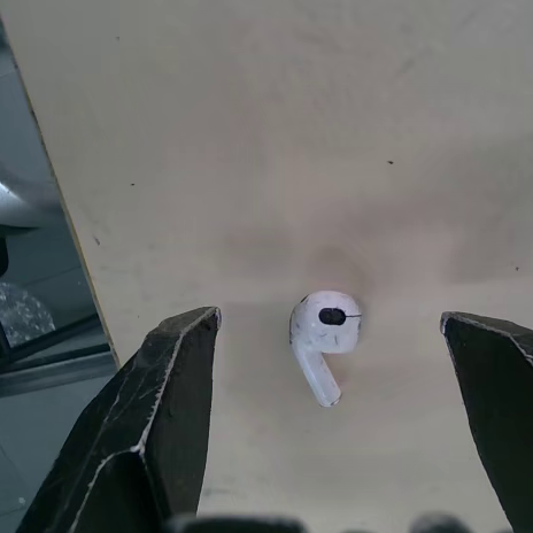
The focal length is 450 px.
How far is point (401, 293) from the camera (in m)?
0.106
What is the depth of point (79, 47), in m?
0.094
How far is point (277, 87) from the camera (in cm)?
9.6
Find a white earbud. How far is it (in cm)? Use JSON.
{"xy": [324, 322], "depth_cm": 10.3}
